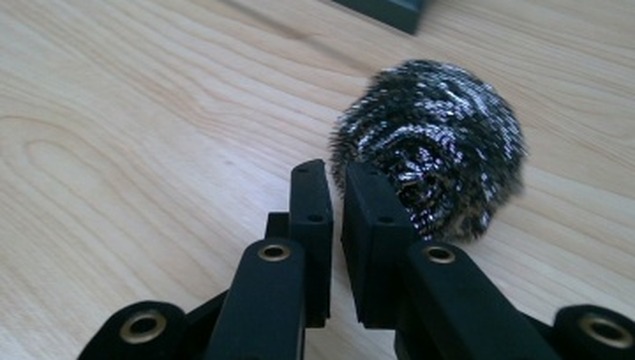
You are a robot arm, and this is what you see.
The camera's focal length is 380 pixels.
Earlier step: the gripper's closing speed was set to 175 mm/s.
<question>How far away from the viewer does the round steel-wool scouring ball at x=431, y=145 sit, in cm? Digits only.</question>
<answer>10.2</answer>
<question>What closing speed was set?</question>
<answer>175 mm/s</answer>
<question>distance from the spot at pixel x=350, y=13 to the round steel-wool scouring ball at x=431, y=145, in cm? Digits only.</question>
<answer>13.5</answer>
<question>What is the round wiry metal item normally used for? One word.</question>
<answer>Scrubbing</answer>
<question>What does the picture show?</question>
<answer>A black robotic gripper is next to a shiny metal scouring ball on a light wood-grain surface, with part of a dark object at the top edge.</answer>
